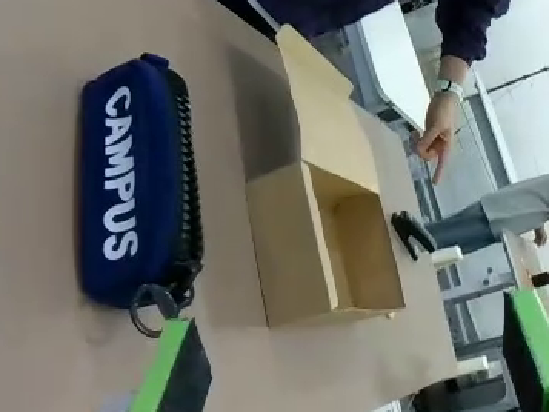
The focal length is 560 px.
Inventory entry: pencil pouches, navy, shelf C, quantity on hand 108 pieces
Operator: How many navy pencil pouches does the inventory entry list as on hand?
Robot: The entry lists 108 pieces on hand.
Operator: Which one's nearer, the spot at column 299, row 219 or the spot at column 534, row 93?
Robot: the spot at column 299, row 219
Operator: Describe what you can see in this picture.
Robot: A dark blue zippered pouch with white lettering lies on a table near an open cardboard box and a small black object that looks like a stapler. Two green-and-black gripper fingers show at the edge of the view. In the background there are people, including one whose hand is pointing, along with other tables and chairs.
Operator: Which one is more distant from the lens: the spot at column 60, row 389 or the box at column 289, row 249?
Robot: the box at column 289, row 249
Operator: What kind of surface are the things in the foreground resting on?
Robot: They are resting on a plain, light brownish tabletop.
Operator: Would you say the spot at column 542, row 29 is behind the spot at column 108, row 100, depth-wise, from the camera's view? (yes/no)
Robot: yes
